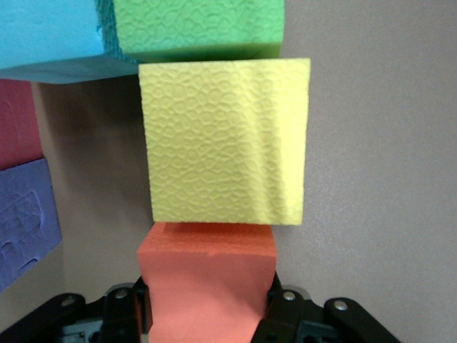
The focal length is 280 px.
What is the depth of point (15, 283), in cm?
20.4
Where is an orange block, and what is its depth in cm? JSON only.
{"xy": [208, 279], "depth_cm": 11.8}
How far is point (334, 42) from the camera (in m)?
0.144
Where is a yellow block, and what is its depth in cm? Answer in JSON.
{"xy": [225, 139], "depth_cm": 10.0}
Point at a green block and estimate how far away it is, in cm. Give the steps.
Location: (196, 24)
Opposite edges: (117, 31), (283, 31)
Span in the image = 283 − 117 = 166 px
Actual span ≈ 5.8 cm
Distance = focal length × actual span / span in the image = 280 × 5.8 / 166 = 9.8 cm
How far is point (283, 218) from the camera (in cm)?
10.6
